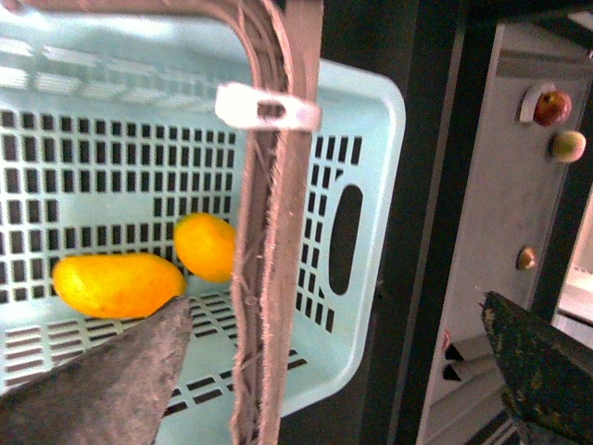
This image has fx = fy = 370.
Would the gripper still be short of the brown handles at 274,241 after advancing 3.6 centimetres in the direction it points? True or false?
false
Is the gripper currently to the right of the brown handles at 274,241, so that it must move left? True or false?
true
